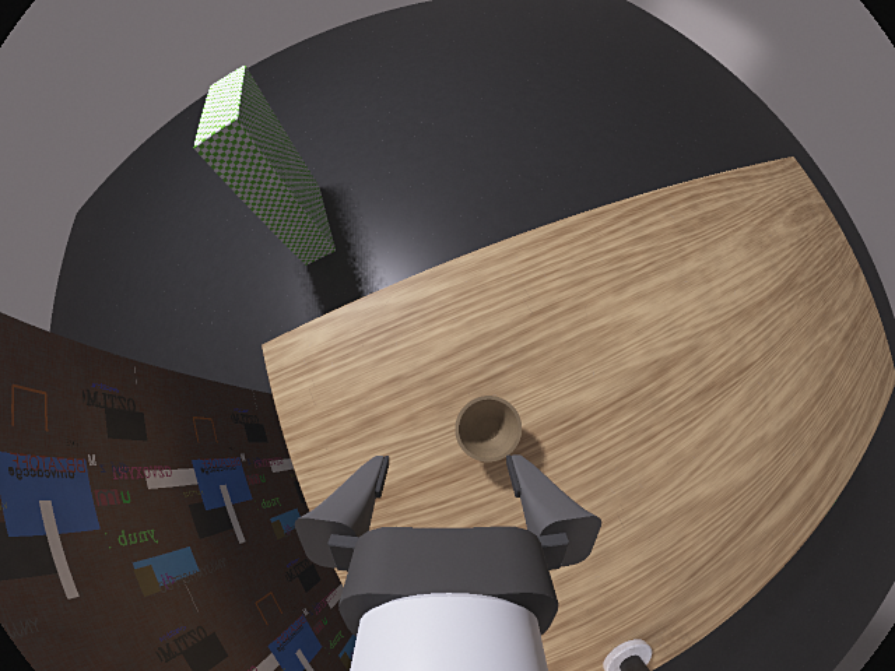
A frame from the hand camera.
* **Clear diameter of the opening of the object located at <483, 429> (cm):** 7.9 centimeters
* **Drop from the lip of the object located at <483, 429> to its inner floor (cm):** 4.0 centimeters
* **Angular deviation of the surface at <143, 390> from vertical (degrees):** 0 degrees
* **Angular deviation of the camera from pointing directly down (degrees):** 16 degrees
